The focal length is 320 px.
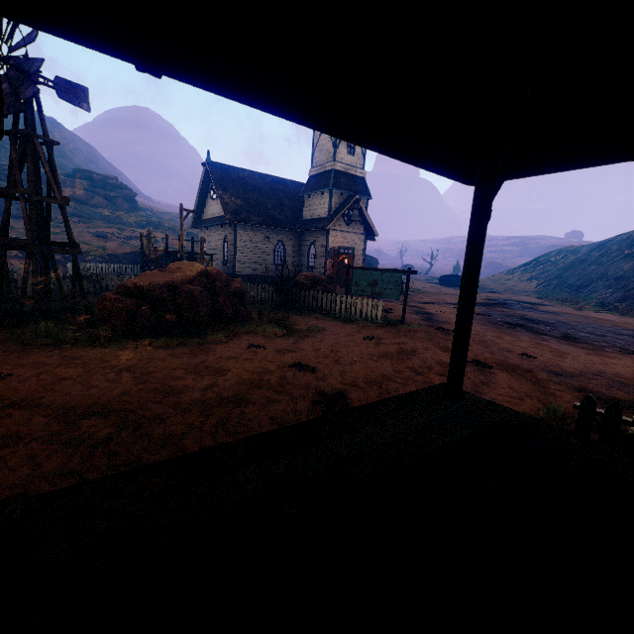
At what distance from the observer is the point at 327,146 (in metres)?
25.2

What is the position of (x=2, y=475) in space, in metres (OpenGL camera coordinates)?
(-3.22, -1.63, -3.25)

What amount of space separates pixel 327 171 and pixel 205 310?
64.5 feet

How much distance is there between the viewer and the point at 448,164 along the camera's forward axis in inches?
128

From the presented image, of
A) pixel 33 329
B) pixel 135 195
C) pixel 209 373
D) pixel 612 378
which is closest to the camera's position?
pixel 209 373

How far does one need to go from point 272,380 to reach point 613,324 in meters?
21.6

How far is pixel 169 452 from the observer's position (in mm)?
3803

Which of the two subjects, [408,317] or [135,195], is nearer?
[408,317]

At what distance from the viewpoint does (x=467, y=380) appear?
7035 millimetres

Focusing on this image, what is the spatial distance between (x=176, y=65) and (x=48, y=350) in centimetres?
784

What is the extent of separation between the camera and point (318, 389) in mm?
6027

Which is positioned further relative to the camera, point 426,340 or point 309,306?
point 309,306

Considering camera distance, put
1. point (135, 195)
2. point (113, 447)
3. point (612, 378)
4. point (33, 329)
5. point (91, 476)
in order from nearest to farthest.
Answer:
1. point (91, 476)
2. point (113, 447)
3. point (612, 378)
4. point (33, 329)
5. point (135, 195)

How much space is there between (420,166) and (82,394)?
233 inches

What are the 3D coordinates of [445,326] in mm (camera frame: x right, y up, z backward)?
(5539, -406, -13688)

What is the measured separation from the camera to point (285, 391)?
19.1 feet

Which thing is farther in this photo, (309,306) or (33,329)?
(309,306)

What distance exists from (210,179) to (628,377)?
30342 mm

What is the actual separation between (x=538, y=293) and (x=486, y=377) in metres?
45.9

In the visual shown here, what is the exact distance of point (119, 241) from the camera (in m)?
37.7

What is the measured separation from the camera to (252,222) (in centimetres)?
2492

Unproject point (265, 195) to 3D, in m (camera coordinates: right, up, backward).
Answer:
(-4.53, 10.78, -28.16)

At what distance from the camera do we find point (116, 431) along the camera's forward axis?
4195 mm
